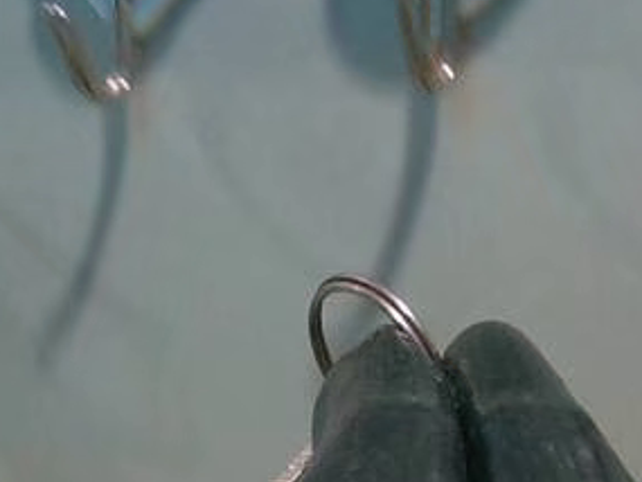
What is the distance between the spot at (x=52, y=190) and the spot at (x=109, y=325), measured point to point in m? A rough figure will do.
0.03
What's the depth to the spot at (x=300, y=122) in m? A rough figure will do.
0.16
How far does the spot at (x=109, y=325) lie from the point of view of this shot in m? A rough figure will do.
0.18
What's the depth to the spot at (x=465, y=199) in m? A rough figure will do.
0.15
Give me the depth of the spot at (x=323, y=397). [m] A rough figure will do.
0.09
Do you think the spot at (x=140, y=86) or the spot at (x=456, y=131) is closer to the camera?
spot at (x=456, y=131)
